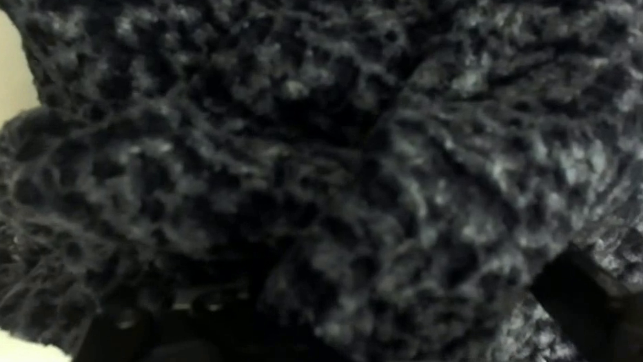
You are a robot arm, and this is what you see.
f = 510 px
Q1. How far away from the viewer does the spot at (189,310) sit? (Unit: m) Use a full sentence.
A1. The spot at (189,310) appears at a camera distance of 0.113 metres.

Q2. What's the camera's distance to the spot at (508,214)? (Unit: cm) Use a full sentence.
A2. The spot at (508,214) has a depth from the camera of 10.7 centimetres.

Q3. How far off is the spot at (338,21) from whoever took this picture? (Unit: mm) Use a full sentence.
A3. The z-distance from the camera to the spot at (338,21) is 143 millimetres.

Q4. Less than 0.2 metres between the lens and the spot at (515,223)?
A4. Yes

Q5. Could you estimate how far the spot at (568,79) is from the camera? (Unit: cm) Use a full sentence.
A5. In this image, the depth of the spot at (568,79) is roughly 12.1 centimetres.

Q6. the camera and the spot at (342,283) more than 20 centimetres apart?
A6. No

